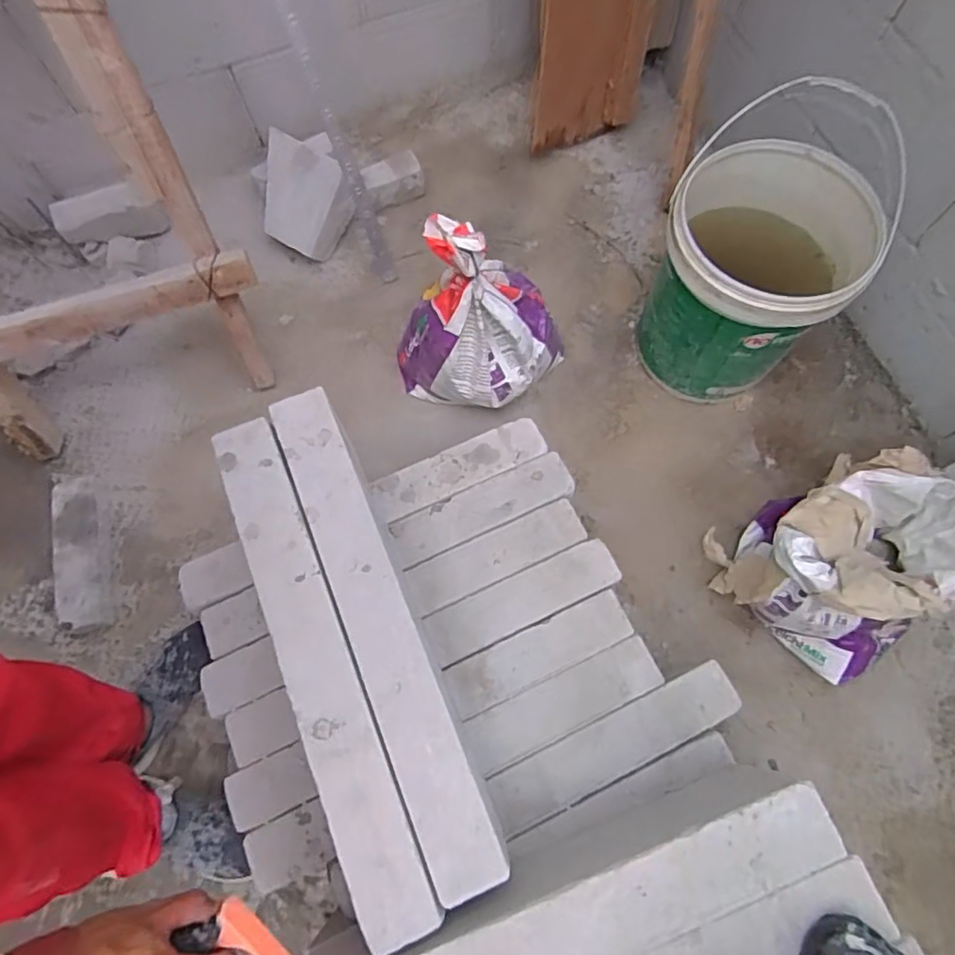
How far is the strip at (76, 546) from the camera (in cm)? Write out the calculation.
Edge pixels: (78, 477), (82, 631)
Physical size ≈ 27.8 cm
Apparent size = √((82 − 78)² + (631 − 477)²) = 154 px
Focal length ≈ 600 px
Depth = focal length × physical size / apparent size = 600 × 27.8 / 154 = 108.3 cm
